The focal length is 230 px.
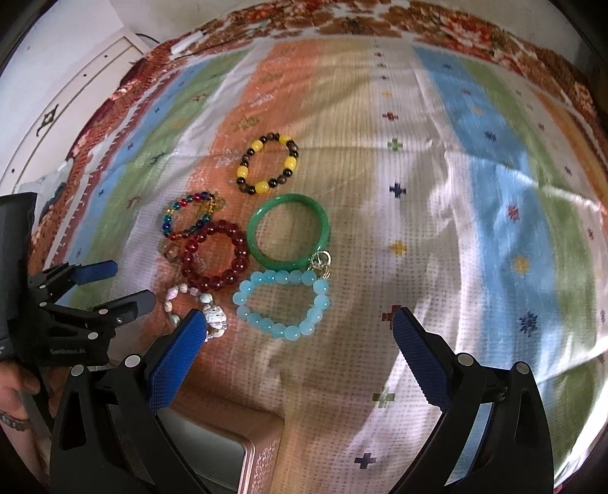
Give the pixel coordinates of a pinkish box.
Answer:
(243, 448)

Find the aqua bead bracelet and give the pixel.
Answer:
[283,304]

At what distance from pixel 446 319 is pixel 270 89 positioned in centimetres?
38.1

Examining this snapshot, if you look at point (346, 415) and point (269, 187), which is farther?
point (269, 187)

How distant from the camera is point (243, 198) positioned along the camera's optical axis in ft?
0.75

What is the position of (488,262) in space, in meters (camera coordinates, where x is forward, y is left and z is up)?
(0.160, -0.165, -0.012)

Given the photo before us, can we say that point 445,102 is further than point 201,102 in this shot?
No

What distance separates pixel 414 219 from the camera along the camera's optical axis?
18.4cm

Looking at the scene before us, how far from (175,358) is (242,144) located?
25.4 centimetres

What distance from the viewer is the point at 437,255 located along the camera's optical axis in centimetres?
16.7

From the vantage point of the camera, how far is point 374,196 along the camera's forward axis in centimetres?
19.8

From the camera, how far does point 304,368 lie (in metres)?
0.15

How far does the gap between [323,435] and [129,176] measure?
1.385 feet

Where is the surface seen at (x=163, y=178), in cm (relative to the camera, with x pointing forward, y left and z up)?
(26.5, 18.7, 9.5)

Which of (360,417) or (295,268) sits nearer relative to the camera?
(360,417)

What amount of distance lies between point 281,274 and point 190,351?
0.10 meters

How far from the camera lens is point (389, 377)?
135 millimetres

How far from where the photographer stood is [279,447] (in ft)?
0.42

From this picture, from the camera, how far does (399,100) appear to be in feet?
0.81
